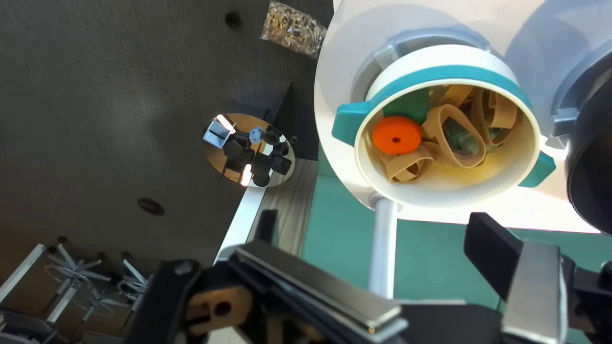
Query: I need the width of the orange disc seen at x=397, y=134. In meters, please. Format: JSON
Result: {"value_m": 0.037}
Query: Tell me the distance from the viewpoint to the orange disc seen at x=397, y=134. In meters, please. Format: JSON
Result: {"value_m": 0.265}
